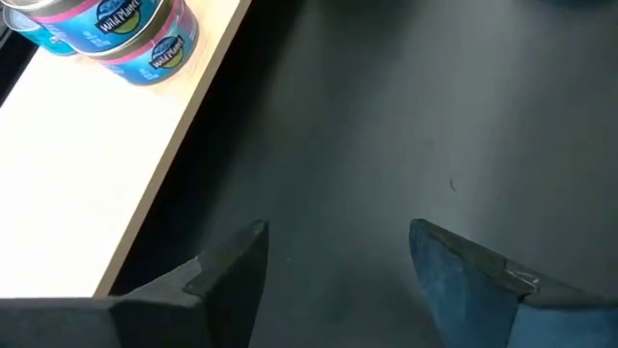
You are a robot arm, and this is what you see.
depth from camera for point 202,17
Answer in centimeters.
25.5 centimeters.
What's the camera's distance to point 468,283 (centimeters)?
7.3 centimeters.
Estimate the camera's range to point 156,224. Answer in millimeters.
258 millimeters.
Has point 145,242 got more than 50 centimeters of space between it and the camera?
Nope.
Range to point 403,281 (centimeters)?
20.1 centimeters.
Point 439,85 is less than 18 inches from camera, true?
Yep.
